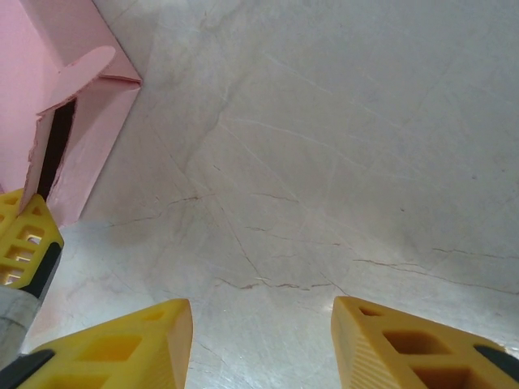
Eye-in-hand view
Q: Should you shift left or right to be lined up with the paper box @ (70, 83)? Use a full sentence.
A: To bring the tool in line with the paper box, nudge it left.
Q: How much more must the gripper move forward for its fingers to be level with the paper box? Use a full sentence.
A: The approach-axis offset between the TCP and the paper box is 3.5 in.
Q: In the camera on the hand, the paper box is how much up or down from the gripper center line? Use a full sentence.
A: In the end effector frame, the vertical misalignment between the approach axis and the paper box is 2.1 in up.
